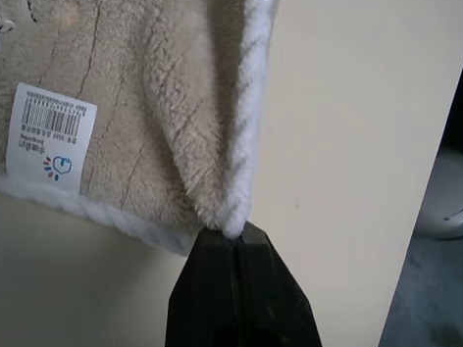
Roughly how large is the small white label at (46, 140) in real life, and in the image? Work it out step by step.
True size ≈ 2.8 cm
Edge pixels: (38, 183), (57, 94)
Size in the image = √((57 − 38)² + (183 − 94)²) = 91 px
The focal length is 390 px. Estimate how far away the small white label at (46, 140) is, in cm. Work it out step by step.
Distance from the camera = focal length × true size / size in the image = 390 × 2.8 / 91 = 12.0 cm
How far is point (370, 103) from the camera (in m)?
0.183
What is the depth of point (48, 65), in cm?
12.0
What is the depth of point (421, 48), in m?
0.190
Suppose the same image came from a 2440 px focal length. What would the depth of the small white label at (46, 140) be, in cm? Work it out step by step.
Distance from the camera = focal length × true size / size in the image = 2440 × 2.8 / 91 = 75.1 cm
